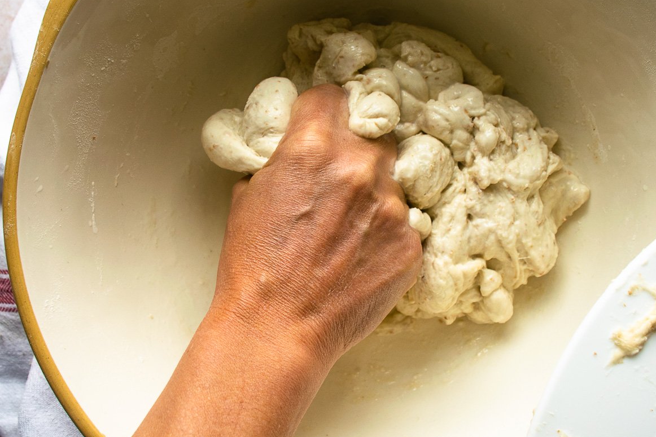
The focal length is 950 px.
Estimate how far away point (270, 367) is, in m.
0.367
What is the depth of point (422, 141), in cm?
42.5
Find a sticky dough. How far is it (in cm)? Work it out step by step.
Pixel: (438, 159)
Edge pixels: (289, 45), (555, 256)
Apparent size = sqrt((555 - 289)^2 + (256 - 45)^2) = 340 px
Physical size: about 15.5 cm
Depth = focal length * physical size / apparent size = 950 * 15.5 / 340 = 43.3 cm
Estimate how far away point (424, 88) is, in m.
0.437
